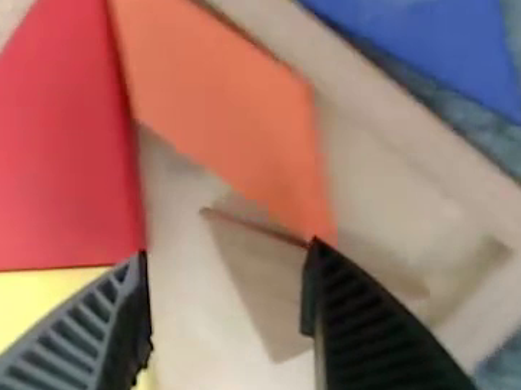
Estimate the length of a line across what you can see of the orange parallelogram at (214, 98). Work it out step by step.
True size ≈ 2.6 cm
Opposite edges: (178, 149), (254, 42)
Size in pixels = √((254 − 178)² + (149 − 42)²) = 131 px
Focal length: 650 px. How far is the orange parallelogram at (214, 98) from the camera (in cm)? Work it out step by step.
Distance from the camera = focal length × true size / size in pixels = 650 × 2.6 / 131 = 12.9 cm
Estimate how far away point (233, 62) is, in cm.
12.4
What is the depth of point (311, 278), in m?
0.116
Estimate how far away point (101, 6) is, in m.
0.127
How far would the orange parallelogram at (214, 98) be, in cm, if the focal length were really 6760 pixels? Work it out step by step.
Distance from the camera = focal length × true size / size in pixels = 6760 × 2.6 / 131 = 134.2 cm
